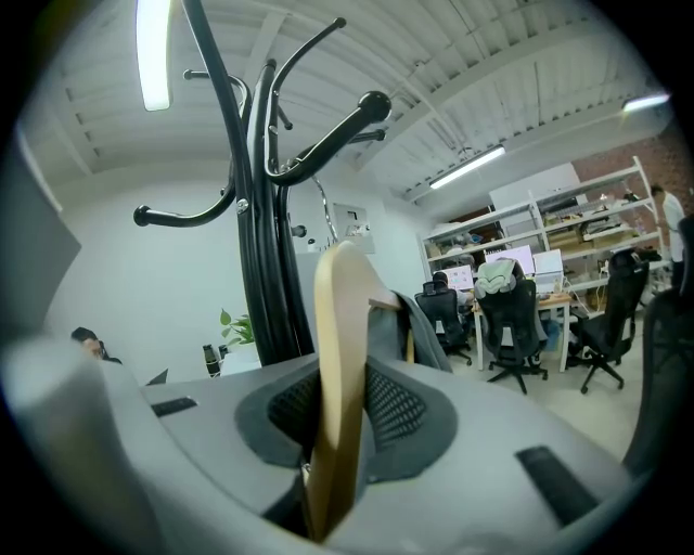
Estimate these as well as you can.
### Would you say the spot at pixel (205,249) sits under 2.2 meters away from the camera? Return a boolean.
true

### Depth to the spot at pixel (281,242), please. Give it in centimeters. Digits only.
13.7

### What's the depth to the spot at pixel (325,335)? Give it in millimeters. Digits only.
86

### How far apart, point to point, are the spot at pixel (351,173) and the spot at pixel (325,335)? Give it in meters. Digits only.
2.261

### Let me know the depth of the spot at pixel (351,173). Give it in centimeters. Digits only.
190.8

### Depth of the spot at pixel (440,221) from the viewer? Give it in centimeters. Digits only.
370.7

